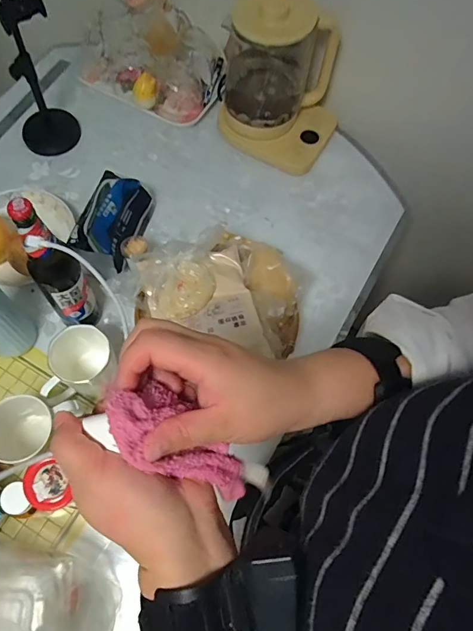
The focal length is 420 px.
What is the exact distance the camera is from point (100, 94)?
88.0 centimetres

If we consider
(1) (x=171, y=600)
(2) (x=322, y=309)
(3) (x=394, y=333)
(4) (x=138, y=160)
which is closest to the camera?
(1) (x=171, y=600)

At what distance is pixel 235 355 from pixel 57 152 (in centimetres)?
74.2

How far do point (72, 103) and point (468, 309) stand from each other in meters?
0.833

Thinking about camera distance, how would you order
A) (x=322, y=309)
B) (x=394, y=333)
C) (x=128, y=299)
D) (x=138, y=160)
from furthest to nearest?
(x=138, y=160)
(x=322, y=309)
(x=128, y=299)
(x=394, y=333)

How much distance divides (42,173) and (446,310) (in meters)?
0.757

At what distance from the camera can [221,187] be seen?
0.814 meters

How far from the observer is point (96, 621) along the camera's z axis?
492 millimetres

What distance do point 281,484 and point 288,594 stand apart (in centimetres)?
17.1

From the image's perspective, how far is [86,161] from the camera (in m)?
0.822

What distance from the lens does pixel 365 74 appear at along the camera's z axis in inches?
33.80

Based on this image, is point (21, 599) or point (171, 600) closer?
point (171, 600)

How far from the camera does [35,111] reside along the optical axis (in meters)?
0.819

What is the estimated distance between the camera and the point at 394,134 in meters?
1.018

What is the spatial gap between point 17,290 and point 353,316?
0.574m

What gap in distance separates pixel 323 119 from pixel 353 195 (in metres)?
0.164

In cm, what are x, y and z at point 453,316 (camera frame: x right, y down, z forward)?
(17.1, 0.3, 34.9)

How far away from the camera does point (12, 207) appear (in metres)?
0.448

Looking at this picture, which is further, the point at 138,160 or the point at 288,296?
the point at 138,160

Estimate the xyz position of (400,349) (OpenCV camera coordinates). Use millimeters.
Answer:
(118, 26, 314)

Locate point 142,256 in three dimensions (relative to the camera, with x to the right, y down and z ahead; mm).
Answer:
(-154, -92, 677)

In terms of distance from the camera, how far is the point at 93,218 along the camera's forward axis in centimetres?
68.8

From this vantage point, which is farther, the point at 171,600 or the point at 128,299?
the point at 128,299
